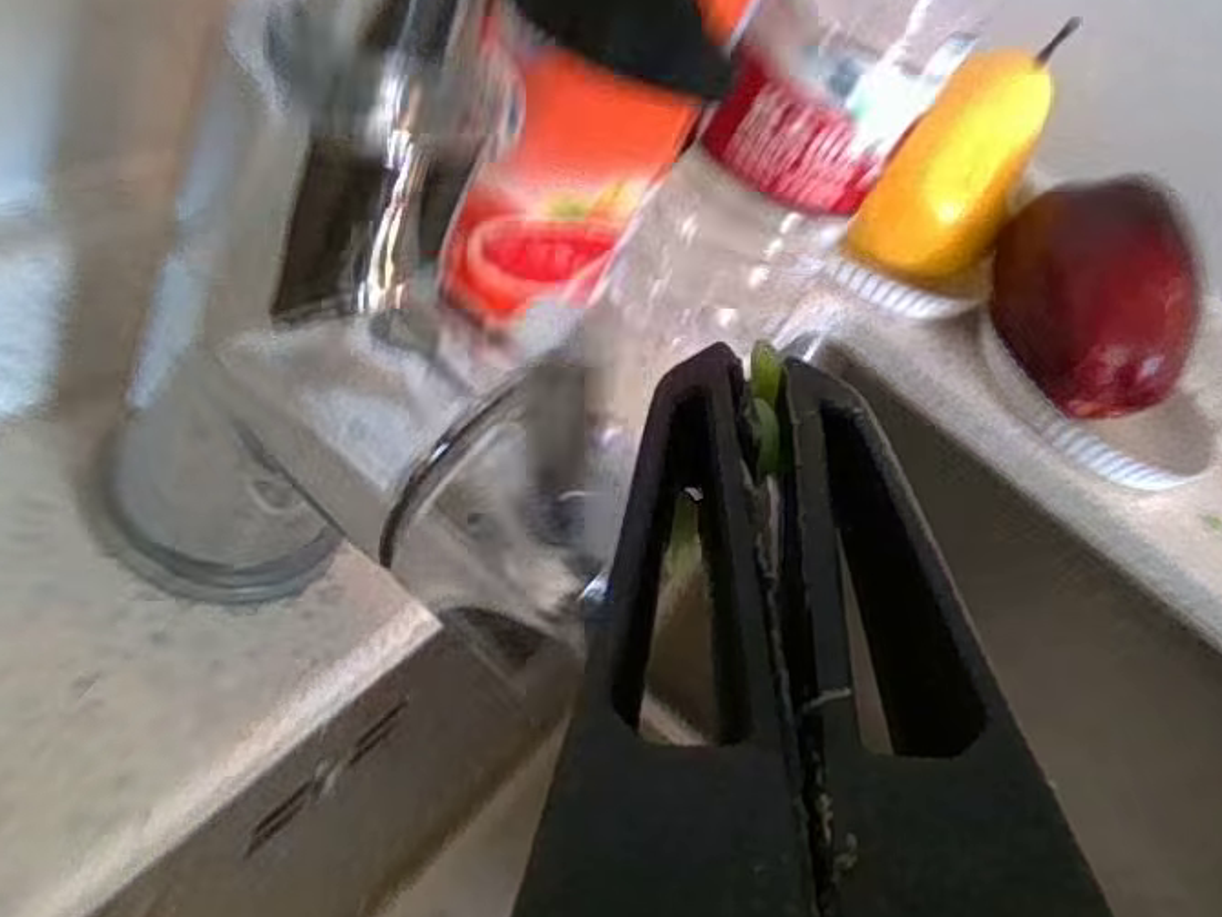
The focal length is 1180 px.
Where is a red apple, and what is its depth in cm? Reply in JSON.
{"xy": [1093, 260], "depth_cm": 44.2}
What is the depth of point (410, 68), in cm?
19.5
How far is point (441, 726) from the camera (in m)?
0.356
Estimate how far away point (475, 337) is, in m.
0.213
